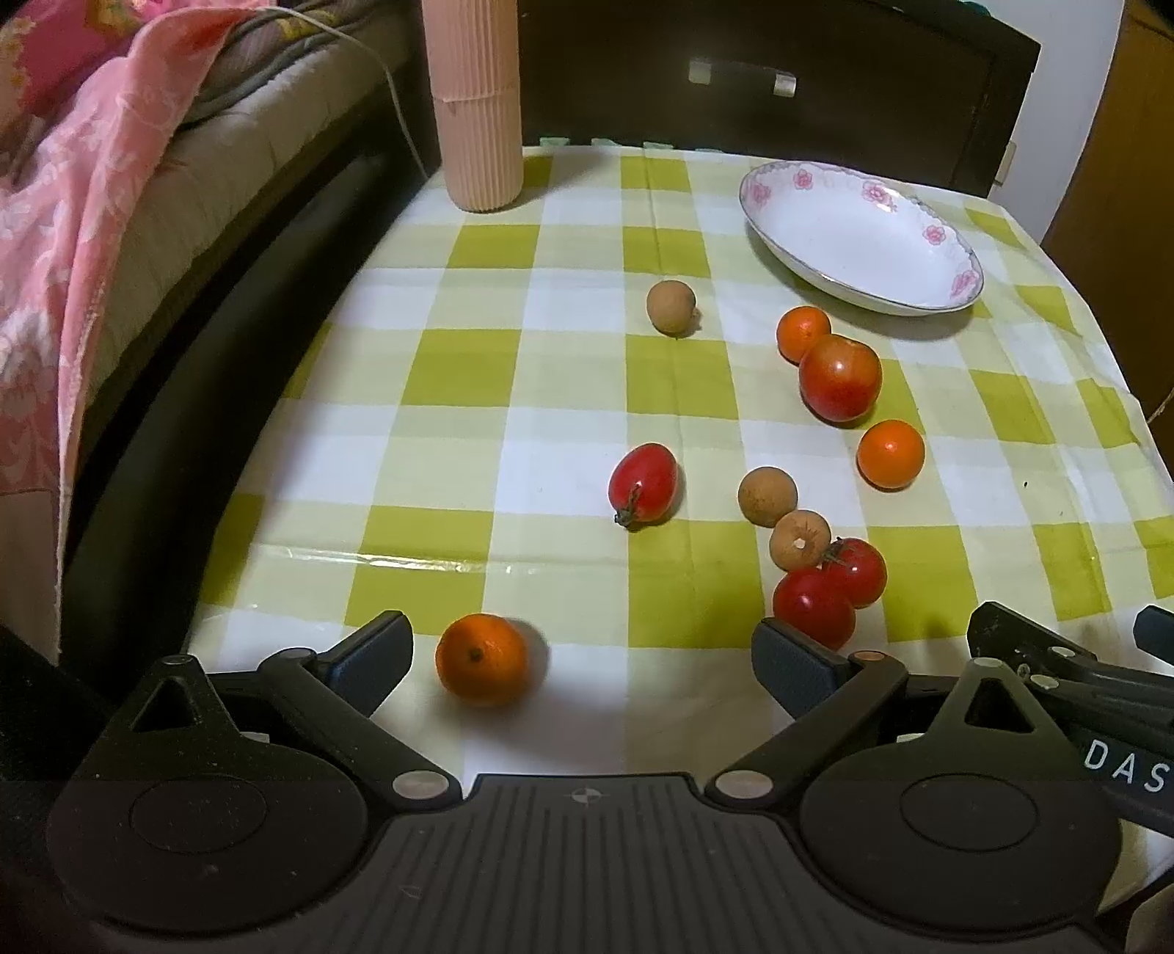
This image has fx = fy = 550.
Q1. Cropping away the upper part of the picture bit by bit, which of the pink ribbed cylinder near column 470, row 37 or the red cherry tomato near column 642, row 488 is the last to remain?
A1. The red cherry tomato.

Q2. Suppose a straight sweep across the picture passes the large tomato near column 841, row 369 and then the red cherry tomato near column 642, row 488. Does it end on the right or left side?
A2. Left.

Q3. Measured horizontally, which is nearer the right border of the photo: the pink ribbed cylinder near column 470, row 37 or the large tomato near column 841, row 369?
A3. The large tomato.

